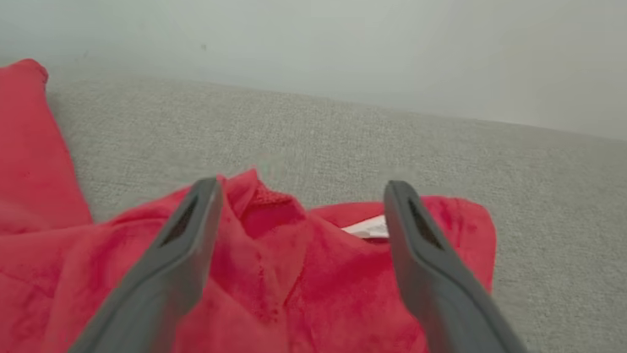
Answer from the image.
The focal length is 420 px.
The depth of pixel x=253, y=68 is 58.9 cm.
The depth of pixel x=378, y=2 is 49.9 cm.
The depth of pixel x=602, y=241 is 24.8 cm.
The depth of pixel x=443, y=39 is 52.9 cm.
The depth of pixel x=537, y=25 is 50.1 cm.
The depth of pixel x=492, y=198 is 26.0 cm.
